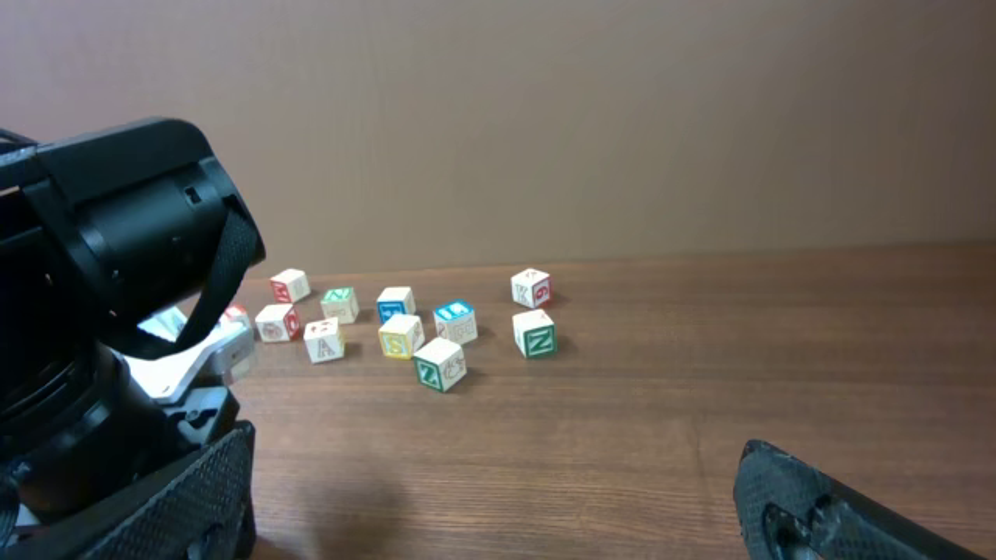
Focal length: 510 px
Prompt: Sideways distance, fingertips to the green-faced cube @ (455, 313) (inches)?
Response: Left by 1.5 in.

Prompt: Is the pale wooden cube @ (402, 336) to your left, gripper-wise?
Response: Yep.

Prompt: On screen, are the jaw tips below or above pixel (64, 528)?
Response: Above.

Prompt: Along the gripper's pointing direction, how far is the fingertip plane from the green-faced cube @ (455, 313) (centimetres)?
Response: 34.8 cm.

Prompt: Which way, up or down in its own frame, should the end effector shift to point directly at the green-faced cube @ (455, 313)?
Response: Down.

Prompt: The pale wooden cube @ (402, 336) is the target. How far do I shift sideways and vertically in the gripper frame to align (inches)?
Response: Left by 3.4 in / down by 6.7 in.

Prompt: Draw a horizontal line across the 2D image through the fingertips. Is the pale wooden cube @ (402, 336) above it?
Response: Yep.

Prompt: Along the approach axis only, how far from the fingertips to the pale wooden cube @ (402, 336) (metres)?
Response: 0.327 m.

